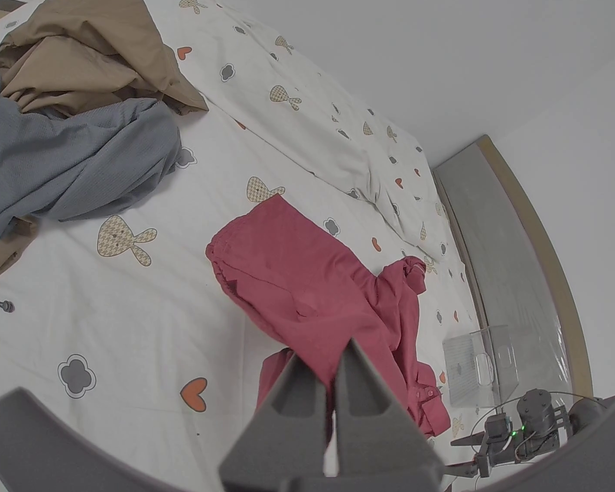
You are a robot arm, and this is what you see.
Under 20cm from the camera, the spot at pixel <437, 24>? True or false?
false
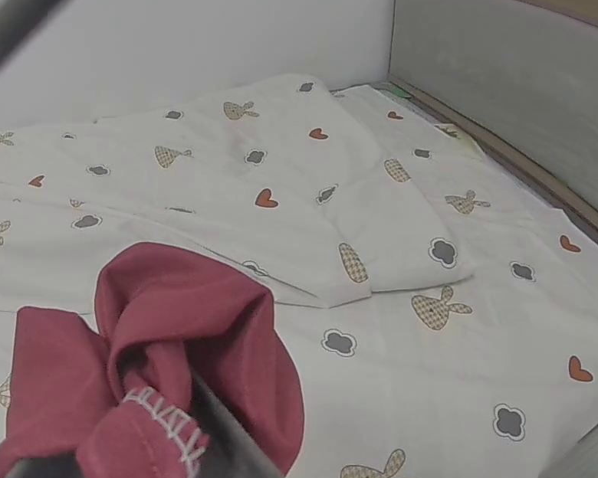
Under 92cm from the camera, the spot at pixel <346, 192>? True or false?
true
